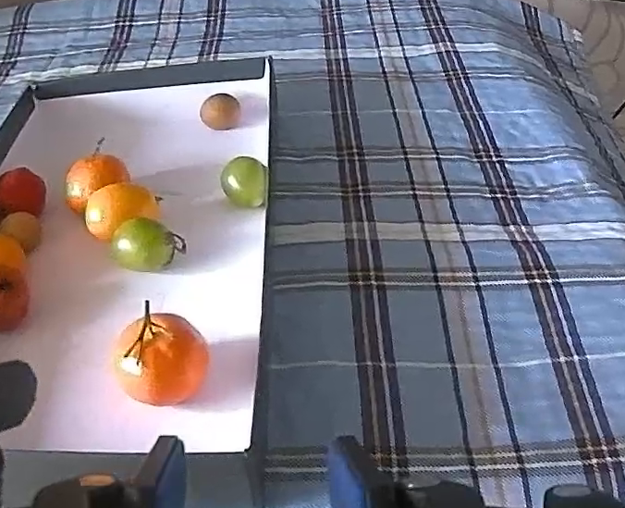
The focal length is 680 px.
viewer distance to pixel (x=361, y=201): 39.0 centimeters
camera range to pixel (x=115, y=364): 27.1 centimeters
pixel (x=361, y=201) ↔ pixel (x=441, y=468) distance: 17.8 centimeters
depth of pixel (x=441, y=468): 25.3 centimeters
pixel (x=273, y=391) depth estimate: 28.6 centimeters
camera-to-pixel (x=86, y=254) distance: 35.7 centimeters
